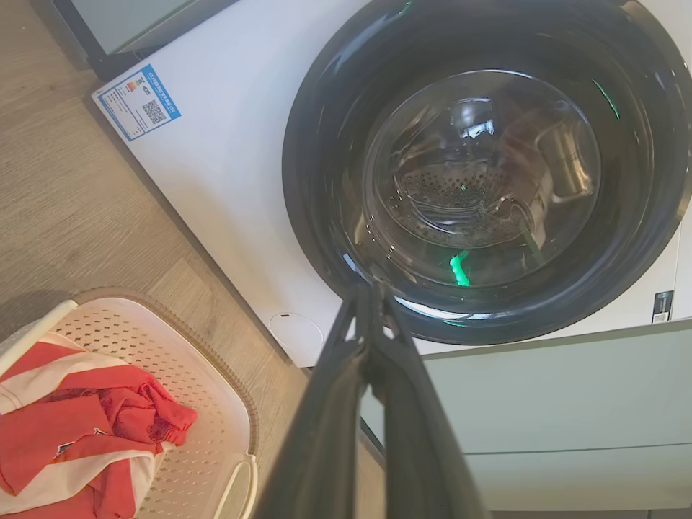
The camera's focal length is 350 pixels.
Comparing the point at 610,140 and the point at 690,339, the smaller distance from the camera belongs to the point at 610,140.
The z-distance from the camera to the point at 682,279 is 17.8in.
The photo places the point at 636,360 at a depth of 22.7in.
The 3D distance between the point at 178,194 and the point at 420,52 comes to 16.0in.
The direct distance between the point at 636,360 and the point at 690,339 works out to 3.5in.
